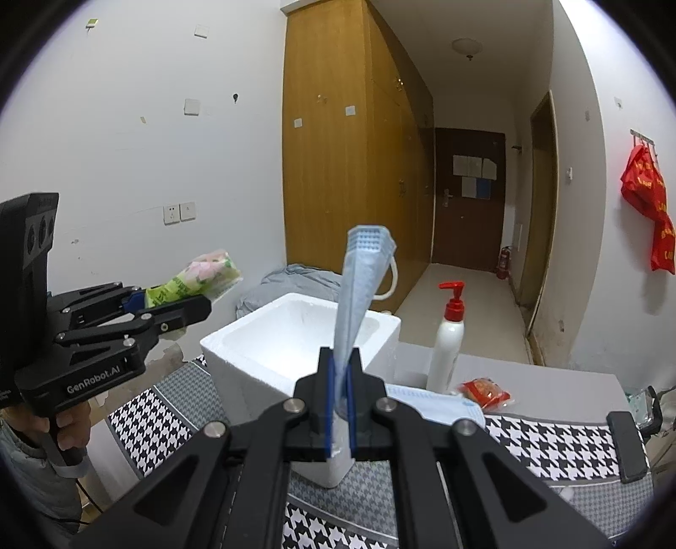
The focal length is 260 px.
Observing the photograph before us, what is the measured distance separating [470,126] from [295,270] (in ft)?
10.508

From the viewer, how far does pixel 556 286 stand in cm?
130.2

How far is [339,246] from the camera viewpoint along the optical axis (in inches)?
60.22

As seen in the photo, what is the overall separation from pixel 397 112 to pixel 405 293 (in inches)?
65.73

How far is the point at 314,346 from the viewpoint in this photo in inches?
15.17

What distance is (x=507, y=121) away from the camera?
244.7 centimetres

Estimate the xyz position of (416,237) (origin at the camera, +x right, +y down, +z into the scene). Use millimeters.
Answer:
(838, -537, 2658)

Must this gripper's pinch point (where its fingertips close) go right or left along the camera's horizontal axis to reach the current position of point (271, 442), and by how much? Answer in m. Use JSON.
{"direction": "left", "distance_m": 0.020}

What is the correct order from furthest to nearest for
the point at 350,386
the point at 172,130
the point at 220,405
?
the point at 172,130 > the point at 220,405 > the point at 350,386

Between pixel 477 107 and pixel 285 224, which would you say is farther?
pixel 477 107

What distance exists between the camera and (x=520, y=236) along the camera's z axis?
248.2 centimetres

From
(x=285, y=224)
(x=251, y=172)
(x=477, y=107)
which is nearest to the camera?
(x=251, y=172)

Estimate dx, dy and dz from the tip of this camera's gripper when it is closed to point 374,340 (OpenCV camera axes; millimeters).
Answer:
(37, 20, 142)

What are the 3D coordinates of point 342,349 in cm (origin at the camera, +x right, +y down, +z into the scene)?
(0.2, 2.6, 10.7)

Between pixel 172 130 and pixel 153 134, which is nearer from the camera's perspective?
pixel 153 134

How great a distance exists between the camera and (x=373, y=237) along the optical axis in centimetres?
11.9

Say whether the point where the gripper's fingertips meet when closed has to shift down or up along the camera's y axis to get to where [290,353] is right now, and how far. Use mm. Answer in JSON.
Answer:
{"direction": "down", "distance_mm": 66}

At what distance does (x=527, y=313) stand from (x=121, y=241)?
3.107 m

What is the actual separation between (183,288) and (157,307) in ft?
0.072

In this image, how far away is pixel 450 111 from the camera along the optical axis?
2.804 meters

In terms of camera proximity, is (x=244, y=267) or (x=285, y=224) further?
(x=285, y=224)

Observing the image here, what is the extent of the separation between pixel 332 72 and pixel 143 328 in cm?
165.5

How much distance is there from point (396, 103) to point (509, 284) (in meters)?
2.572

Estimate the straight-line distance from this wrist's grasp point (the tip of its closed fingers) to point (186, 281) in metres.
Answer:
0.108

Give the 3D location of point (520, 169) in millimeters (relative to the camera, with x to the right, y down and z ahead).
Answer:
(2294, -1491, 2422)

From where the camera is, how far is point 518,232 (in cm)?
260.9

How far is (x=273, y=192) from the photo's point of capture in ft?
4.949
